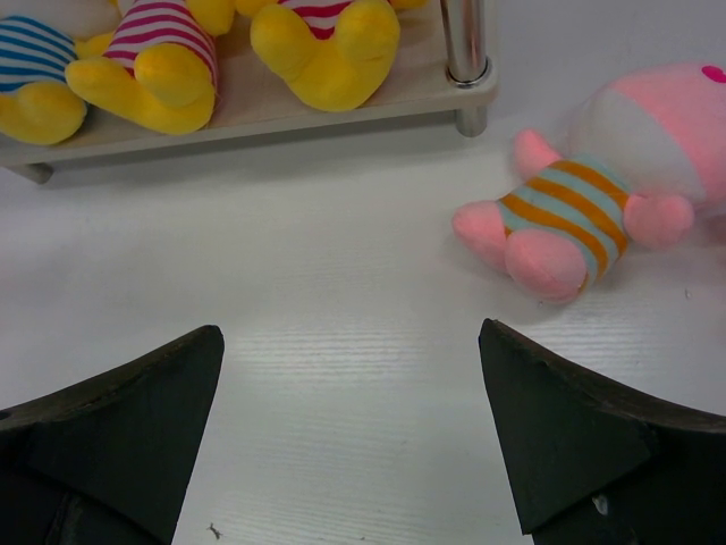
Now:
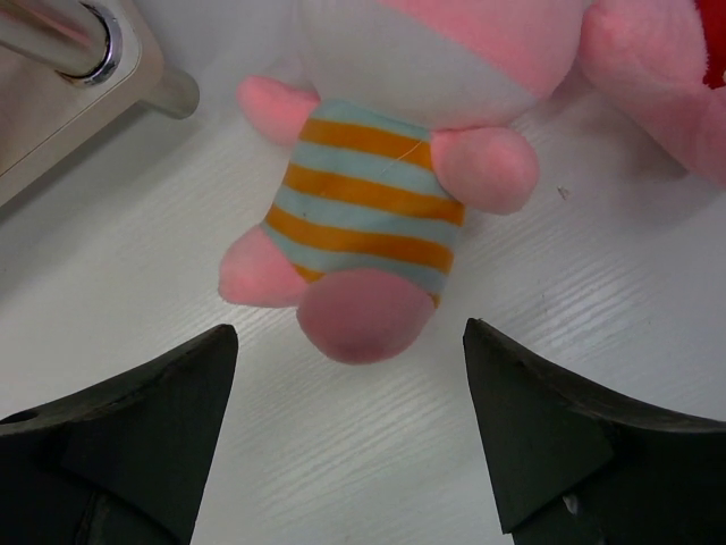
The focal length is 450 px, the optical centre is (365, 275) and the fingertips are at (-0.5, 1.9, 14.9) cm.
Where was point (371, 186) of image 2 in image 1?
[585, 200]
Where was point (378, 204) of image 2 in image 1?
[583, 211]
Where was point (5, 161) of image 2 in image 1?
[386, 99]
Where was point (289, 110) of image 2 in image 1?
[544, 154]
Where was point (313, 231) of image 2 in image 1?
[533, 210]
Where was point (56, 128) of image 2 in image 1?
[424, 97]
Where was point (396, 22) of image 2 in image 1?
[649, 123]
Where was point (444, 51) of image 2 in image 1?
[667, 146]
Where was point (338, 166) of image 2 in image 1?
[568, 184]
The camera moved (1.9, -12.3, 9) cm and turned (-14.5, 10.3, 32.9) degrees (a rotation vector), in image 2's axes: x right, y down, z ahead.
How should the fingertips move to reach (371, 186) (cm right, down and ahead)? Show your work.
Same point in image 1: (585, 200)
Lens distortion: small
With the camera's turn undone = (585, 200) rotated by (14.5, -10.3, -32.9) degrees = (403, -5)
Parallax in y = -5 − 186 = -191 px
Pixels from centre = -5 − 275 = -280 px
Depth = (focal length × move down − pixels from centre × move ahead) / parallax = (450 × (-12.3) − (-280) × 9) / (-191) = (-5535 − (-2520)) / (-191) = -3015 / (-191) = 15.8 cm
Right of the camera = (x − centre x) × depth / focal length = (371 − 365) × 15.8 / 450 = 0.2 cm
Down from the camera = (y − centre y) × depth / focal length = (186 − 275) × 15.8 / 450 = -3.1 cm
From the fingertips = (right, down, depth) − fingertips = (0.2, -3.1, 15.8) − (-0.5, 1.9, 14.9) = (0.7, -5.0, 0.9) cm
If I closed now, would that point be between the fingertips? no
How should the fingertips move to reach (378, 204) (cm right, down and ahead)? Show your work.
Same point in image 1: (583, 211)
Lens distortion: small
With the camera's turn undone = (583, 211) rotated by (14.5, -10.3, -32.9) degrees = (407, 8)
Parallax in y = 8 − 204 = -196 px
Pixels from centre = 8 − 275 = -267 px
Depth = (focal length × move down − pixels from centre × move ahead) / parallax = (450 × (-12.3) − (-267) × 9) / (-196) = (-5535 − (-2403)) / (-196) = -3132 / (-196) = 16.0 cm
Right of the camera = (x − centre x) × depth / focal length = (378 − 365) × 16.0 / 450 = 0.5 cm
Down from the camera = (y − centre y) × depth / focal length = (204 − 275) × 16.0 / 450 = -2.5 cm
From the fingertips = (right, down, depth) − fingertips = (0.5, -2.5, 16.0) − (-0.5, 1.9, 14.9) = (1.0, -4.4, 1.1) cm
If I closed now, would that point be between the fingertips? no
